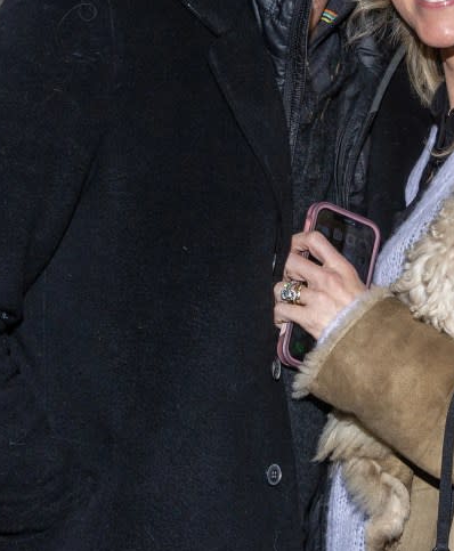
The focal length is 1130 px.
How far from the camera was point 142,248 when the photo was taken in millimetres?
1379

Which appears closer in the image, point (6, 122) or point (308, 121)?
point (6, 122)

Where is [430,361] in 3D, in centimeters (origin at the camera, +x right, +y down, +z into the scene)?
(25, 11, 141)

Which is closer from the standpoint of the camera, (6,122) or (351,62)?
(6,122)

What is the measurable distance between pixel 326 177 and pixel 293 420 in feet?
1.15

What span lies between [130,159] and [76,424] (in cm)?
33

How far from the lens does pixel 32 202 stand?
51.3 inches

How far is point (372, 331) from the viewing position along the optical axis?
1439mm

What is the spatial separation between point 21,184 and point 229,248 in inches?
10.9

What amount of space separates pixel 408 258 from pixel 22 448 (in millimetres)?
536

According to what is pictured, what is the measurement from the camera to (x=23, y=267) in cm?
133

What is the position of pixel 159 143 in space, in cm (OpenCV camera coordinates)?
(-8, -16, 139)

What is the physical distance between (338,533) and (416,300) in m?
0.36

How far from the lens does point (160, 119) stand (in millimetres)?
1388

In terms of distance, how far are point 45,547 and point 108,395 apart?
188 millimetres

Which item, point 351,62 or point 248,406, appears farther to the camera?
point 351,62

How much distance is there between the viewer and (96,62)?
1.35m

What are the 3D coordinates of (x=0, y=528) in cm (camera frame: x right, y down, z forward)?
(-26, 29, 134)

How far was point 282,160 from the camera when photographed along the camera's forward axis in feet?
4.75

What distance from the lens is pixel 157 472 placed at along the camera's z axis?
4.65ft

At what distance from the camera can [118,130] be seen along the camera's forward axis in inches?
53.8
